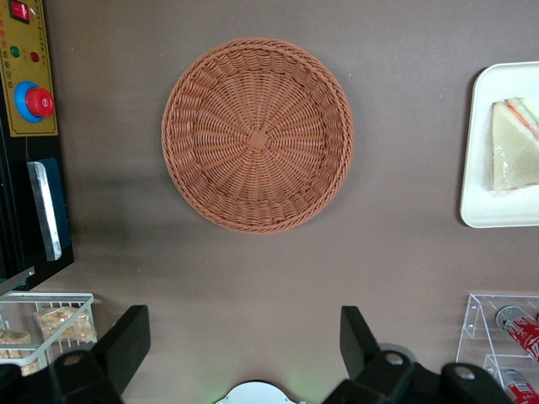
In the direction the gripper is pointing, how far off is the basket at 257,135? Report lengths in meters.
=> around 0.392 m
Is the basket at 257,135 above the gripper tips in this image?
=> yes
